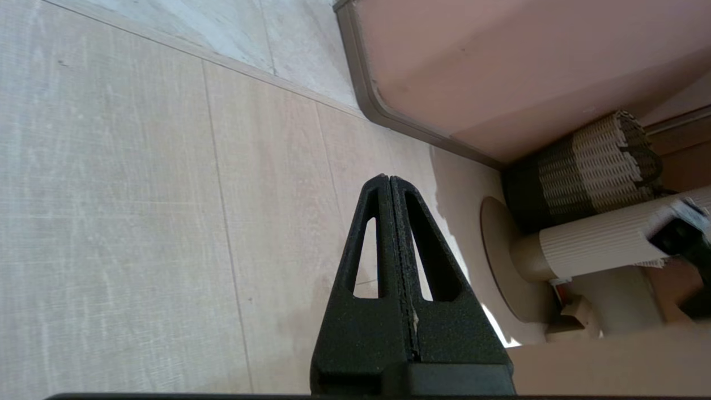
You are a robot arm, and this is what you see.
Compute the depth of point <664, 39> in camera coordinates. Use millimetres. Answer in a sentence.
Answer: The distance from the camera to point <664, 39> is 725 mm.
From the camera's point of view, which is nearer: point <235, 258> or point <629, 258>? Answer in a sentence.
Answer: Looking at point <235, 258> and point <629, 258>, what sits nearer the lens is point <235, 258>.
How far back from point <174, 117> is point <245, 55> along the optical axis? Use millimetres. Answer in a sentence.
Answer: Taking point <174, 117> as the reference, point <245, 55> is farther away by 107 mm.
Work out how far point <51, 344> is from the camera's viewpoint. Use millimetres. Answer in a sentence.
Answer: Point <51, 344> lies at roughly 264 mm from the camera.
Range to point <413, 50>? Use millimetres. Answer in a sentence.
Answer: From where the picture was taken, point <413, 50> is about 651 mm away.
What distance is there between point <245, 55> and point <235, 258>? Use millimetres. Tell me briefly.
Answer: Straight-line distance, point <245, 55> to point <235, 258>: 281 mm.
